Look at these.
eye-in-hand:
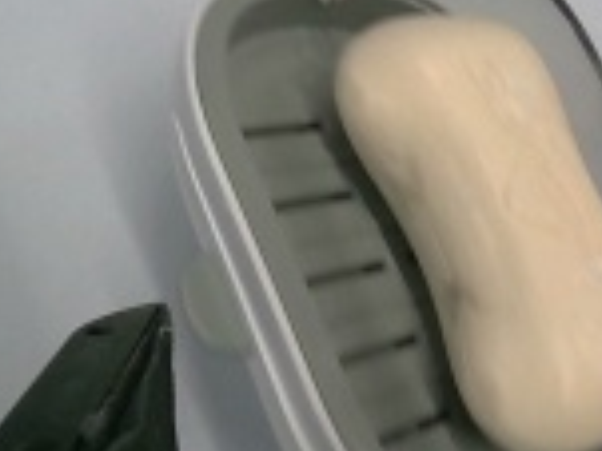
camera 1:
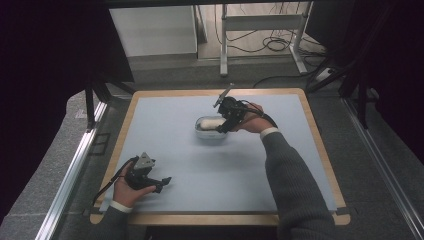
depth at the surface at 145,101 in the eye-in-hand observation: 226 mm
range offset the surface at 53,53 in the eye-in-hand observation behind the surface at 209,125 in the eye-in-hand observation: 61 mm
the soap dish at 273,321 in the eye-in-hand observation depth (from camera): 154 mm
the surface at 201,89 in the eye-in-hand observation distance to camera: 171 mm
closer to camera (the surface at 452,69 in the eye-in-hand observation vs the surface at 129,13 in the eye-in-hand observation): the surface at 452,69 in the eye-in-hand observation
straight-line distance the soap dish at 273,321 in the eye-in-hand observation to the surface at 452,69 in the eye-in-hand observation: 61 mm
